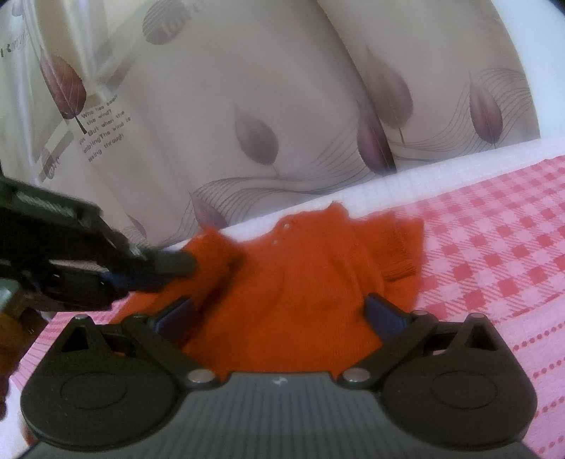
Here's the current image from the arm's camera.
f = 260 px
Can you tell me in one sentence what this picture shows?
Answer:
A black gripper is in front of a crumpled orange cloth on a pink and white checked fabric, with a pale leaf-patterned fabric behind.
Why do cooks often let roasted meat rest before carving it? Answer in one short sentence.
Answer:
Resting helps the meat keep more of its juices when it is cut.
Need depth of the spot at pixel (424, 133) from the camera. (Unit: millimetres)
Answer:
253
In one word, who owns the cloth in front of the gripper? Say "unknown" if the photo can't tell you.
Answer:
Unknown
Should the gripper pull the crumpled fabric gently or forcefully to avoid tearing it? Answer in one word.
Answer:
Gently
